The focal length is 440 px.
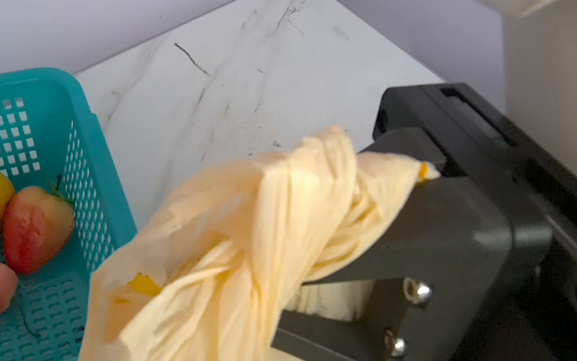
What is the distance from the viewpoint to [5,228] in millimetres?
347

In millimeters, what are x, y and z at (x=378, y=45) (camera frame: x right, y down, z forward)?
(118, -177, 725)

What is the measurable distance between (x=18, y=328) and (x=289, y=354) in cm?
30.9

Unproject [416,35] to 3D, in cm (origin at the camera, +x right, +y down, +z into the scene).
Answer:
(18.3, -20.1, 78.4)

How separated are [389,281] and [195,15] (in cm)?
62.8

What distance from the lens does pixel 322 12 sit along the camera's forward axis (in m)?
0.738

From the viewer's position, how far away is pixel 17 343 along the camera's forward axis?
0.323 metres

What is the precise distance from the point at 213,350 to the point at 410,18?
768mm

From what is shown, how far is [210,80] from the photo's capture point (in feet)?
1.914

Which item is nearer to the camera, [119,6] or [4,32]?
[4,32]

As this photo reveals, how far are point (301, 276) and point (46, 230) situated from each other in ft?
1.094

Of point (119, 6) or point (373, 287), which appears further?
point (119, 6)

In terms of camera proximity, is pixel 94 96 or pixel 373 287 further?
pixel 94 96

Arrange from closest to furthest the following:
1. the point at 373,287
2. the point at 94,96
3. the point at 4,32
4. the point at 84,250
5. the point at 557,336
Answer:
the point at 557,336, the point at 373,287, the point at 84,250, the point at 4,32, the point at 94,96

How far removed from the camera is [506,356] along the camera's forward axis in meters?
0.121

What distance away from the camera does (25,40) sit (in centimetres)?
46.8

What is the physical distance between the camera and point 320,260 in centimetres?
9.9

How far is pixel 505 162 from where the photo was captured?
5.14 inches

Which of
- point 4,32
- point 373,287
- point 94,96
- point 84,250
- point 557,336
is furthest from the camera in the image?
point 94,96

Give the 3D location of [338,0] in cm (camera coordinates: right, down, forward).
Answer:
(7.1, -27.9, 84.1)

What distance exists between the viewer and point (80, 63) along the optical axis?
0.547m

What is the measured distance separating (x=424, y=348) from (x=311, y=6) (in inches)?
26.53

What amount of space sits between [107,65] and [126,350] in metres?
0.544
